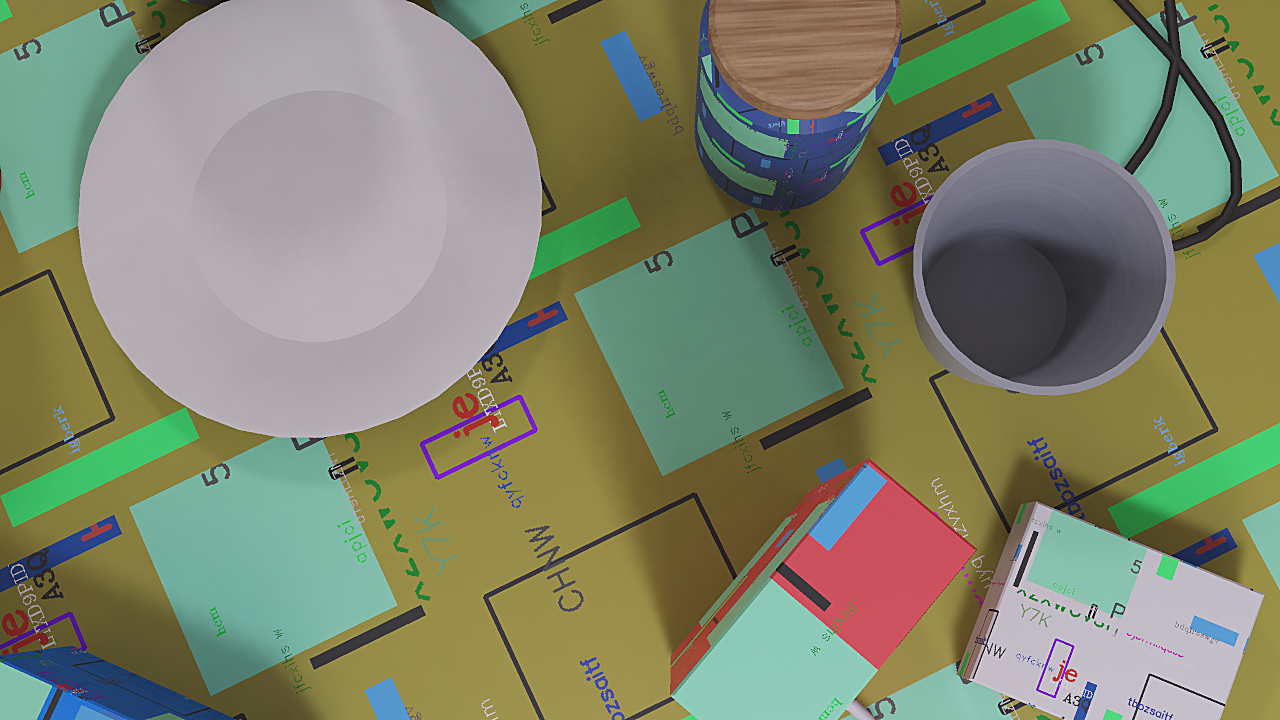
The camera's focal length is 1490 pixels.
Of the two, the box @ (819, 604) and the plate @ (310, 213), which one is farther back?
Answer:
The plate.
Checking: how far is the box @ (819, 604) from the plate @ (310, 213)? No need to be exact. Spell it out.
Answer:
Thirty centimetres.
Camera-wise, the point at (386, 413) or the point at (897, 560), which is closer?
Answer:
The point at (897, 560).
The point at (829, 526): less than 100 centimetres from camera?
Answer:
Yes.
Camera-to-point at (688, 343) range? No need to be exact. Spell it out.
Answer:
Sixty centimetres.
Are the camera and the point at (1051, 278) less than 80 centimetres apart?
Answer:
Yes.
